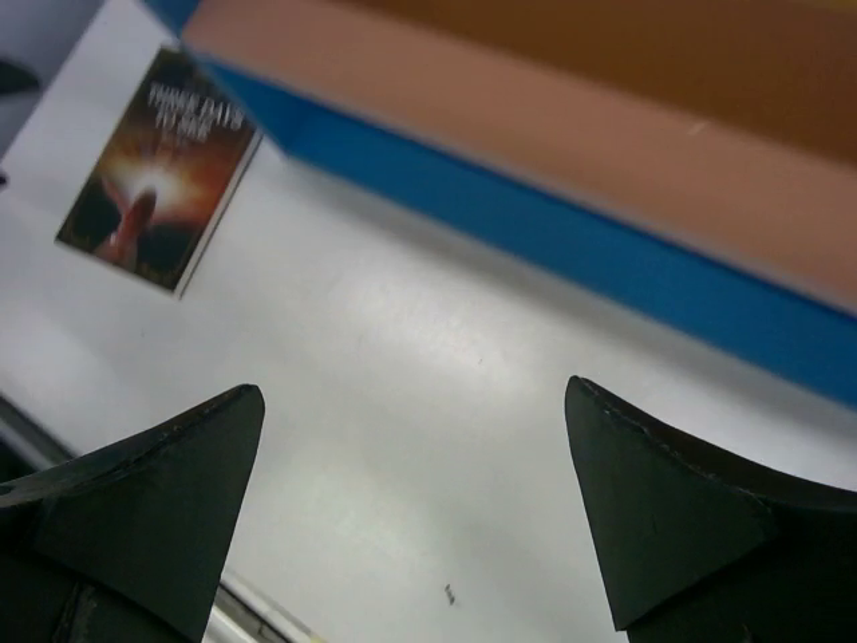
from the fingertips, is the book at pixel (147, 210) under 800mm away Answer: Yes
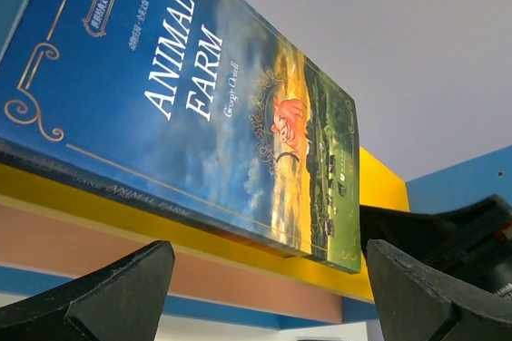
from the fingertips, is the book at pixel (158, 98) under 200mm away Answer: Yes
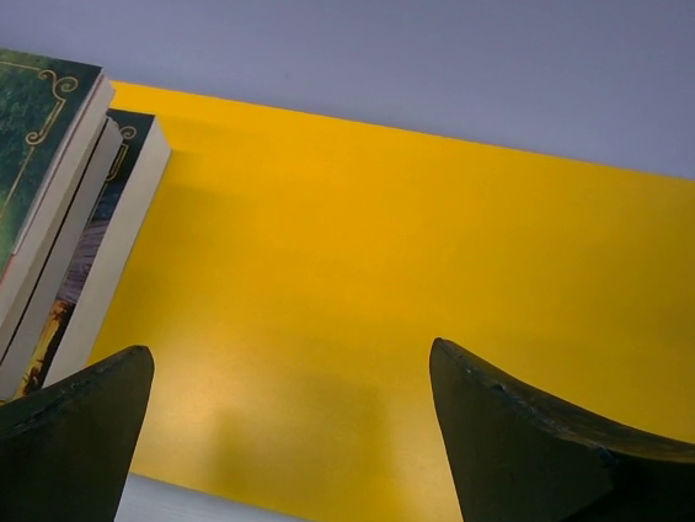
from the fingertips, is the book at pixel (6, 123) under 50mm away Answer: No
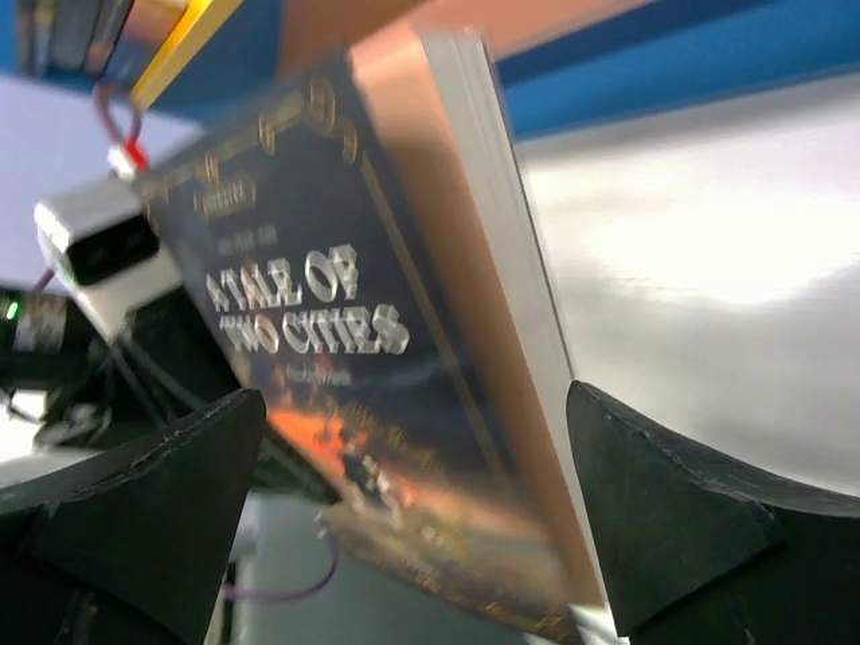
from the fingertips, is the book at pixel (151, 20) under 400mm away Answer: Yes
